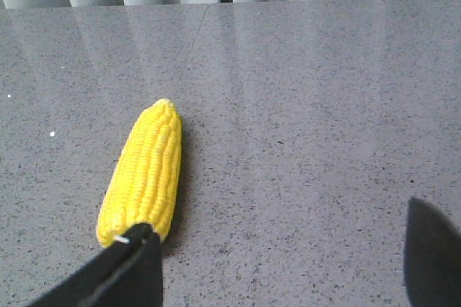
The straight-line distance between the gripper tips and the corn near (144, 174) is 25.7 centimetres.
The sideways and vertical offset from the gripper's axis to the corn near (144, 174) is 10.3 centimetres left and 8.8 centimetres down.
